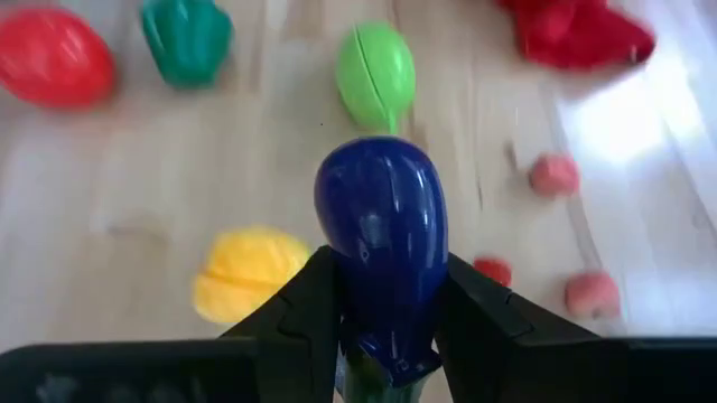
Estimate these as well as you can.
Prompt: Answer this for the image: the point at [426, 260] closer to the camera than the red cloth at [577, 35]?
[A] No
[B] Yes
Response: B

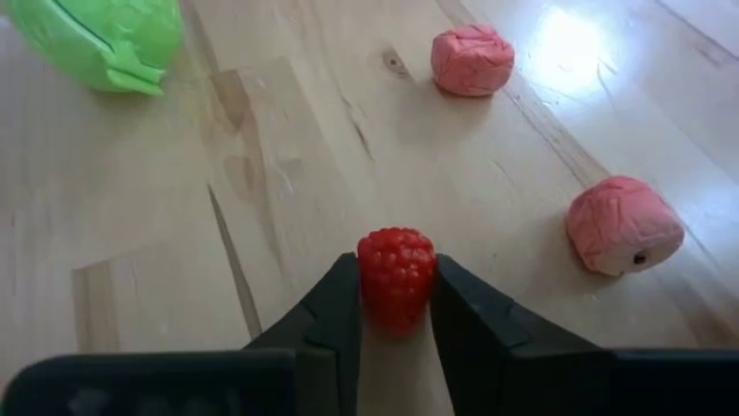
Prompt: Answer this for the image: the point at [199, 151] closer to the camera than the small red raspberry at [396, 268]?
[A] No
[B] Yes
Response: A

